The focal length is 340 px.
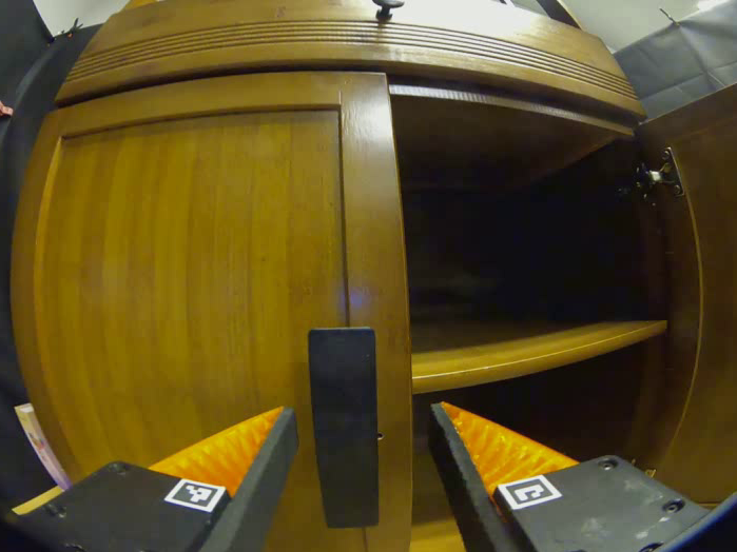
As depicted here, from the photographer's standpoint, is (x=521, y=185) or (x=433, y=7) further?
(x=521, y=185)

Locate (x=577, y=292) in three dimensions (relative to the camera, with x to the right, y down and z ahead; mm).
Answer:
(269, 29, 376)

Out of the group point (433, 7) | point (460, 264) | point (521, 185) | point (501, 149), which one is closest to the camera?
point (433, 7)

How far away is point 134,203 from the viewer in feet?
0.52

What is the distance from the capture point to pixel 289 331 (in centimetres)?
17.2

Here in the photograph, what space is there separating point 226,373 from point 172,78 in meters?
0.22

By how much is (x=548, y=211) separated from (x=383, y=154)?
343mm

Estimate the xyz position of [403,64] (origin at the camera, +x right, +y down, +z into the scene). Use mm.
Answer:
(25, -161, 186)

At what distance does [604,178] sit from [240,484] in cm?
42.5

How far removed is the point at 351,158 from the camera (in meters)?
0.18

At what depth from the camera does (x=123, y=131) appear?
156 millimetres

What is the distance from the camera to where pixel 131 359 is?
15.6cm

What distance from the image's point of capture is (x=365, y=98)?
179 mm

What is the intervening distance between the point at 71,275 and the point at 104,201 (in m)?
0.06

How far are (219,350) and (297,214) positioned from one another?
0.09m

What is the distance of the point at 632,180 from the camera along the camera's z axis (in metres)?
0.26

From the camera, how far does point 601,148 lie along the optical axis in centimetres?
28.8

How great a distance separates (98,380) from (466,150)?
38.2 cm

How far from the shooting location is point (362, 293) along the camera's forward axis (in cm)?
17.6

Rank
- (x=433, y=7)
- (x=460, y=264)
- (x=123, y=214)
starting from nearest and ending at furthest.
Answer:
(x=123, y=214)
(x=433, y=7)
(x=460, y=264)

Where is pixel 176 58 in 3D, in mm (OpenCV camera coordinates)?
(-137, -173, 162)

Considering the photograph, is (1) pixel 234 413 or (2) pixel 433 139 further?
(2) pixel 433 139

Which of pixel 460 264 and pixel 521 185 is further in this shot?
pixel 460 264
